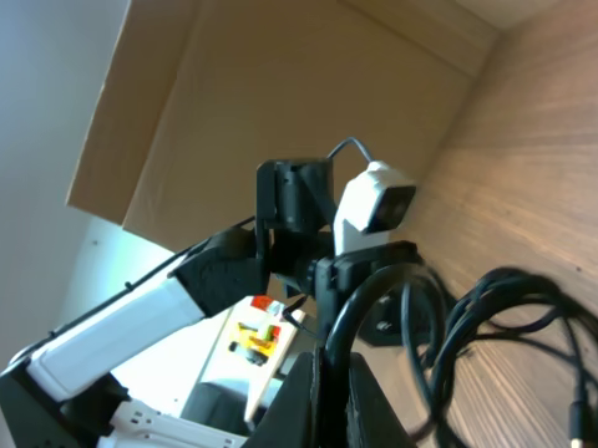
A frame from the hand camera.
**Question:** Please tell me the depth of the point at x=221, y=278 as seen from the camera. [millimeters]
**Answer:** 365 mm

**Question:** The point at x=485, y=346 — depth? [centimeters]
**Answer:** 46.3 cm

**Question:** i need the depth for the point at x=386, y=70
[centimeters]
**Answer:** 86.7 cm

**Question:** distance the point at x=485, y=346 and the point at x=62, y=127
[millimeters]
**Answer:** 2450 mm

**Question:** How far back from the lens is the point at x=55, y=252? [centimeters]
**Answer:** 247.6 cm

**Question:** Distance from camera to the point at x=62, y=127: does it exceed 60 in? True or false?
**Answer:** true

